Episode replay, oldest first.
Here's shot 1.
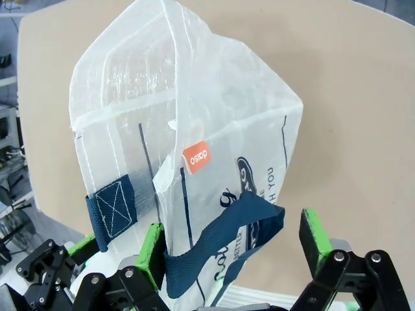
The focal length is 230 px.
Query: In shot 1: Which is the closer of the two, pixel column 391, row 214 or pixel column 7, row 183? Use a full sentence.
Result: Out of pixel column 391, row 214 and pixel column 7, row 183, closest to the camera is pixel column 391, row 214.
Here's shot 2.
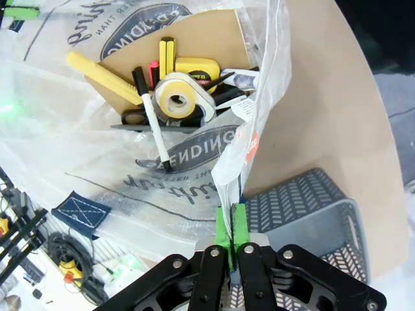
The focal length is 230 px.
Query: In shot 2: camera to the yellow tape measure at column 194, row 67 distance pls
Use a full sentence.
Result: The yellow tape measure at column 194, row 67 lies at roughly 28.0 centimetres from the camera.
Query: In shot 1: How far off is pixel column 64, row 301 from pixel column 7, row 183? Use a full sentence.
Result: The direct distance between pixel column 7, row 183 and pixel column 64, row 301 works out to 292.5 centimetres.
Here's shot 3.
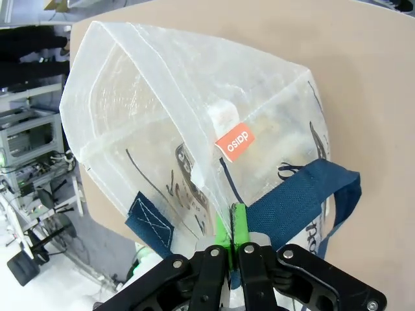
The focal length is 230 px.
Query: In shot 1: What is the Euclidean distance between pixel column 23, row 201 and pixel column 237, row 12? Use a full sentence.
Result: Taking depth into account, pixel column 23, row 201 and pixel column 237, row 12 are 271.0 centimetres apart.
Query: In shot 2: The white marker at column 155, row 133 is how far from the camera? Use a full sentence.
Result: The estimated depth of the white marker at column 155, row 133 from the camera is 27.8 centimetres.
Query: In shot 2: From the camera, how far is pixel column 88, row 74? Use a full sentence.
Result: The z-distance from the camera to pixel column 88, row 74 is 25.5 centimetres.
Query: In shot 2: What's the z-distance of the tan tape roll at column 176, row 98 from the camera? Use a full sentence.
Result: The scene depth at the tan tape roll at column 176, row 98 is 30.5 centimetres.
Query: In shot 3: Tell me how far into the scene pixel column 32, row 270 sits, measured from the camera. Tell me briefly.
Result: Pixel column 32, row 270 sits 192.2 centimetres from the camera.
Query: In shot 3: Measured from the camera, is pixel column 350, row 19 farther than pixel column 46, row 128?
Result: no
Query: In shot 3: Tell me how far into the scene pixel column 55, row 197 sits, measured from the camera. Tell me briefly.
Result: The scene depth at pixel column 55, row 197 is 248.2 centimetres.
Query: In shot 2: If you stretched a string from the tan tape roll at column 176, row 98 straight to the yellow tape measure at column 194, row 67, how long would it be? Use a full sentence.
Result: The actual distance between the tan tape roll at column 176, row 98 and the yellow tape measure at column 194, row 67 is close to 4.8 centimetres.
